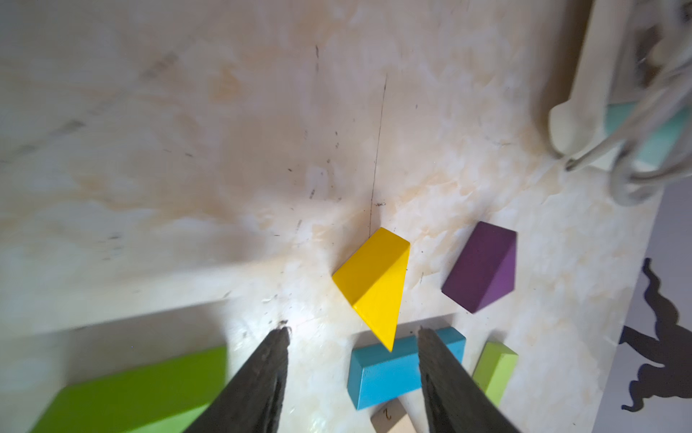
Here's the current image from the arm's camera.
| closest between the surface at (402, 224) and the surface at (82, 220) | The surface at (82, 220). |
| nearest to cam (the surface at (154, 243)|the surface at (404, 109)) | The surface at (154, 243). |
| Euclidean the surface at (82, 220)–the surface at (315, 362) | 5 inches. |
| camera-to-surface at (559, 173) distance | 9 inches. |
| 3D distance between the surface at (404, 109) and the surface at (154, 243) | 5 inches. |
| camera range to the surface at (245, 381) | 3 inches. |
